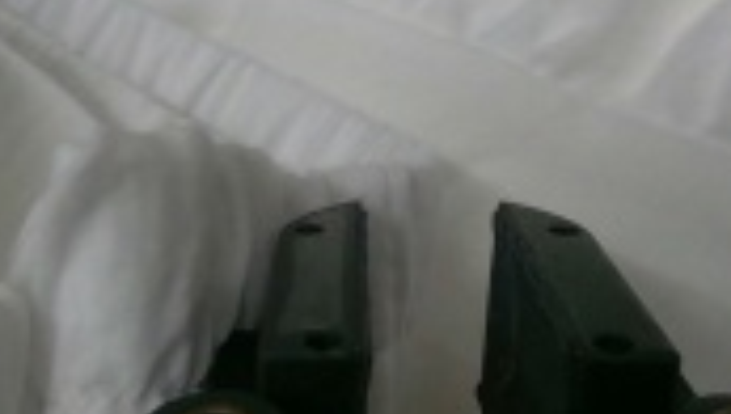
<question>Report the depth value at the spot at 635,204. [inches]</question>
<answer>6.2 in.</answer>
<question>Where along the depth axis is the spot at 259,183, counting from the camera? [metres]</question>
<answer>0.115 m.</answer>
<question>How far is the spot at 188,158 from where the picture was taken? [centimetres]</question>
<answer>10.7 cm.</answer>
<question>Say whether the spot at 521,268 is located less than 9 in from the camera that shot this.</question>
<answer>Yes.</answer>
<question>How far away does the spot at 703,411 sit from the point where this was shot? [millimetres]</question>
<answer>71 mm.</answer>
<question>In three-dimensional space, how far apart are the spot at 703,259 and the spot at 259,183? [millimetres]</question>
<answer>72 mm.</answer>
